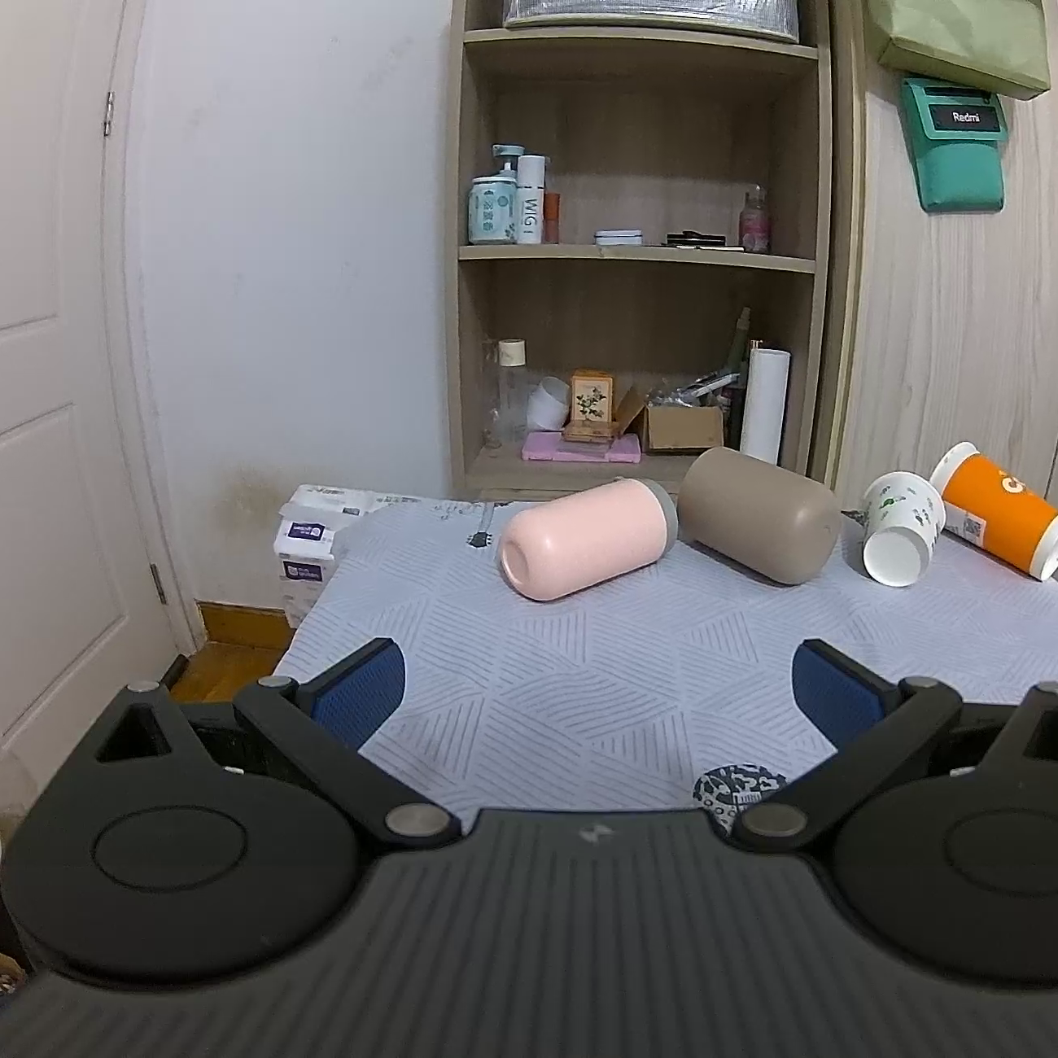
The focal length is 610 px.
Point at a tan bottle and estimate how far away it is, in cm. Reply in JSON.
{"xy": [762, 516], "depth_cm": 40.1}
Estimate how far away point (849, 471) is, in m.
0.743
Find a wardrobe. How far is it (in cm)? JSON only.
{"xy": [993, 328], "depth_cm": 65.3}
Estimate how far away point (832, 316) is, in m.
0.724
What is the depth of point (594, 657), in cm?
33.7
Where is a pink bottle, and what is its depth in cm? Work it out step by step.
Pixel: (577, 541)
Endpoints: (502, 568), (674, 506)
Span in the image = √((674 − 502)² + (568 − 506)²) = 183 px
Real span ≈ 12.4 cm
Depth = focal length × real span ÷ span in the image = 610 × 12.4 ÷ 183 = 41.3 cm
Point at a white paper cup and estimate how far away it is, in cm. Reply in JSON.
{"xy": [902, 509], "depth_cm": 41.3}
